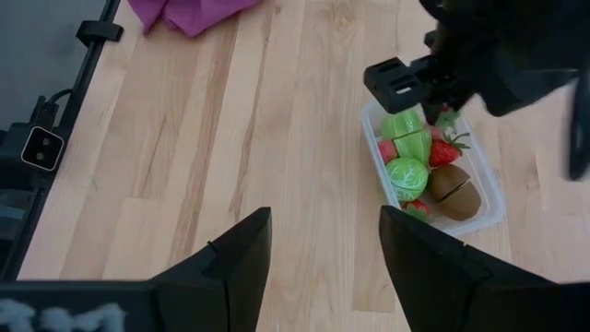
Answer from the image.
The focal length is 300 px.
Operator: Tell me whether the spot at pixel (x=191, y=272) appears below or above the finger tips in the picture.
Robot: In the picture, the spot at pixel (x=191, y=272) is below the finger tips.
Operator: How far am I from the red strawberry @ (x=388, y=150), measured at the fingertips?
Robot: Close to 0.270 meters.
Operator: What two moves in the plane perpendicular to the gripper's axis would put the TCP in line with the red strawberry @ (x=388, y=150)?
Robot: It's 0.100 meters to the right and 0.051 meters down.
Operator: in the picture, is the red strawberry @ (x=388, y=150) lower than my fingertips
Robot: No.
